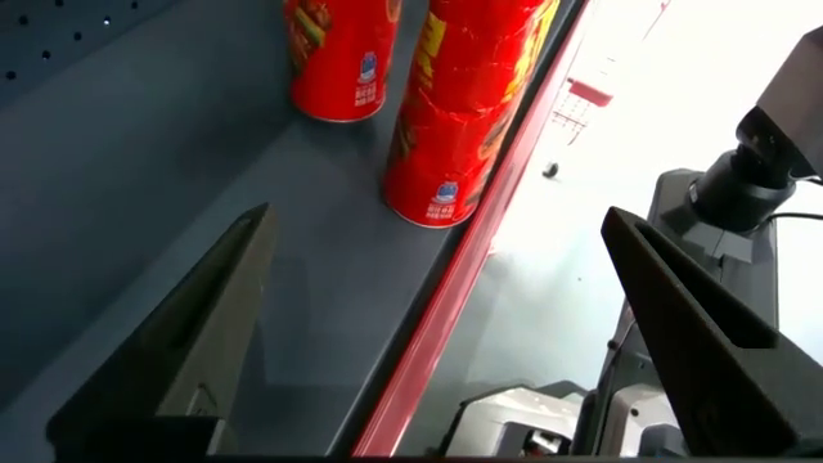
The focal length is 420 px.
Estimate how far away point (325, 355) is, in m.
0.22
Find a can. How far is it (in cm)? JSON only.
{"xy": [341, 30], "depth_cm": 22.9}
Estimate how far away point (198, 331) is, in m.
0.08
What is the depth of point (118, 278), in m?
0.23
